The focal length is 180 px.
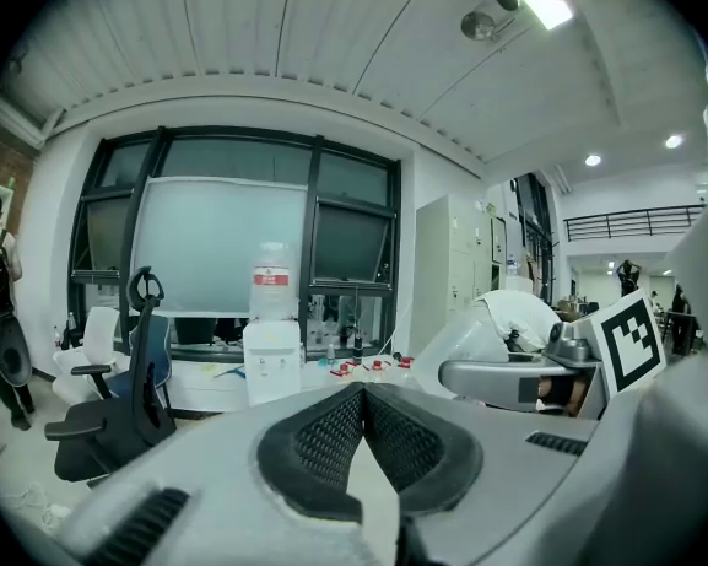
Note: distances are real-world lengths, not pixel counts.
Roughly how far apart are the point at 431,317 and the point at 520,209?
3328 mm

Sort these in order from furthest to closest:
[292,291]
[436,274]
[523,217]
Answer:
[523,217]
[436,274]
[292,291]

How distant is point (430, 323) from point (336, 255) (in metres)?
1.06

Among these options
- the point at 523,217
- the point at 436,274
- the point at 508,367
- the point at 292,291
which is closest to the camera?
the point at 508,367

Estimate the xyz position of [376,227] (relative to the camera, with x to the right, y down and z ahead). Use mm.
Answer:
(236, -599, 1951)

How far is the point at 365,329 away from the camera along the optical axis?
7.031ft

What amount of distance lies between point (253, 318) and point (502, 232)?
2260 millimetres

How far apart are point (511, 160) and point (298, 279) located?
2.92 metres

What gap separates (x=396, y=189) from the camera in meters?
1.94

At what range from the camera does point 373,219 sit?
193.2 cm

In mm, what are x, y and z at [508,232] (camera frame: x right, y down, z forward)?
(1652, -560, 1603)

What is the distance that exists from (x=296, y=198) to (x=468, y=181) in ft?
6.96

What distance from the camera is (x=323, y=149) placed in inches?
67.98

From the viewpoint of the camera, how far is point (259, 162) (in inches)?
60.92

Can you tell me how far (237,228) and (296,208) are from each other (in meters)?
0.56

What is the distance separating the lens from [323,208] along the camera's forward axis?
170.2 cm

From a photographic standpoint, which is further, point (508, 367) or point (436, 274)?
point (436, 274)

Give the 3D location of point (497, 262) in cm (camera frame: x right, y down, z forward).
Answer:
(135.4, -21.0, 147.8)

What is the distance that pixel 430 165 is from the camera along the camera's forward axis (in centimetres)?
177.3

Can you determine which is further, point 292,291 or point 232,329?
point 232,329

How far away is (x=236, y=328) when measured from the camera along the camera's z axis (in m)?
2.14

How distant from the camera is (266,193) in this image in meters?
1.53
